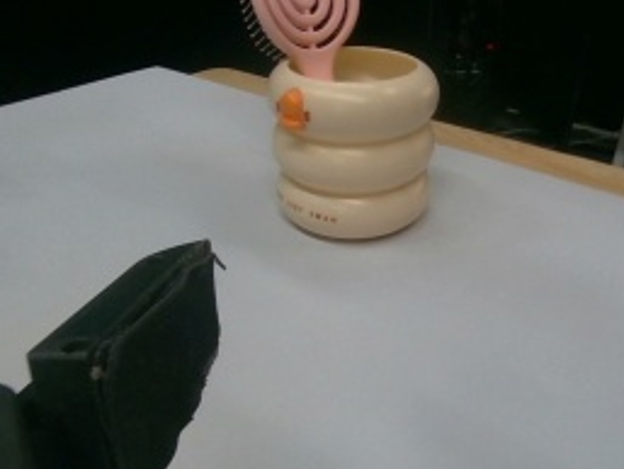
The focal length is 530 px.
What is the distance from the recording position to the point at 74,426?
0.07 meters

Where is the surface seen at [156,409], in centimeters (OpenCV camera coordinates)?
(-2.1, 2.4, 7.4)

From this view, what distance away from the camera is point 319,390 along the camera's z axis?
235mm

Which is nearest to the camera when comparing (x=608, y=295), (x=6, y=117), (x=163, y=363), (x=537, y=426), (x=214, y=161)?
(x=163, y=363)

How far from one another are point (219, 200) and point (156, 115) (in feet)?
0.63

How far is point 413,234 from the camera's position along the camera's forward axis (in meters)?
0.34

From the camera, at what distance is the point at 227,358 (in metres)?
0.26

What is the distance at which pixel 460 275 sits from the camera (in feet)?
0.97

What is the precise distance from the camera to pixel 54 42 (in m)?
0.93

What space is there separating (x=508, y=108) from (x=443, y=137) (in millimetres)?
1733

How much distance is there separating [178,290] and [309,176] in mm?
233

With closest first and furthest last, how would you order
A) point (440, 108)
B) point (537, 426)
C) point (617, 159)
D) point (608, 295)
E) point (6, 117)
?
point (537, 426) → point (608, 295) → point (6, 117) → point (617, 159) → point (440, 108)

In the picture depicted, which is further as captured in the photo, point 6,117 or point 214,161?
point 6,117

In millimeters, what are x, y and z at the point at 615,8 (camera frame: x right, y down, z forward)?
(917, -686, 1499)

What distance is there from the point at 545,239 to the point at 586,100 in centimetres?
172.6

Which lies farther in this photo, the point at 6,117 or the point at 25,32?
the point at 25,32

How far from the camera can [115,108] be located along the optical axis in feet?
1.82

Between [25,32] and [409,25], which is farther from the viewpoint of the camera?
[409,25]

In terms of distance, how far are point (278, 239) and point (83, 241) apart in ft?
0.40

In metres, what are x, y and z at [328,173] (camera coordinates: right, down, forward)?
(0.011, -0.034, 0.302)

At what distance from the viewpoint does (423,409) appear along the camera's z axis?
0.22m

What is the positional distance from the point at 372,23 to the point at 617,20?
2.499 feet

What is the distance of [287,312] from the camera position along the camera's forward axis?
0.921 feet
